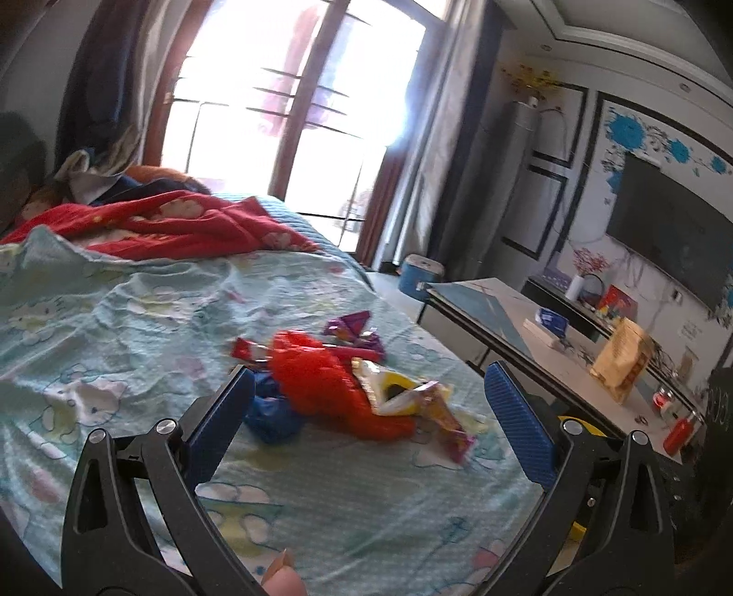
**Work out whether the blue wrapper at (270,413) or the red blanket at (174,225) is the more distant one. Tell me briefly.**
Probably the red blanket.

**Please report the distance between the lens and the crumpled red bag at (330,390). Tell me briefly.**
About 20.6 centimetres from the camera.

**Find the distance between the spot at (472,380) and the camera. Tell me briefly.**
About 34.6 centimetres.

